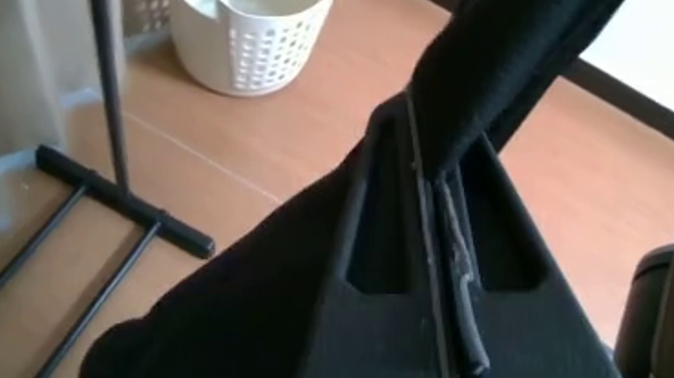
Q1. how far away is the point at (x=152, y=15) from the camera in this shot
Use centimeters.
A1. The point at (x=152, y=15) sits about 142 cm away.

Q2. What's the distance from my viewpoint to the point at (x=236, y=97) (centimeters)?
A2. Roughly 148 cm from the viewpoint.

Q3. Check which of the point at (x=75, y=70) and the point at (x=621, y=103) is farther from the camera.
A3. The farther one is the point at (x=621, y=103).

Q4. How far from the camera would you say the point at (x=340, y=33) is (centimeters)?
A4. Roughly 165 cm.

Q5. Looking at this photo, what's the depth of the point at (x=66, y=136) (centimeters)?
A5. I'd say 135 cm.

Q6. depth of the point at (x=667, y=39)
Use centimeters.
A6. 155 cm from the camera.

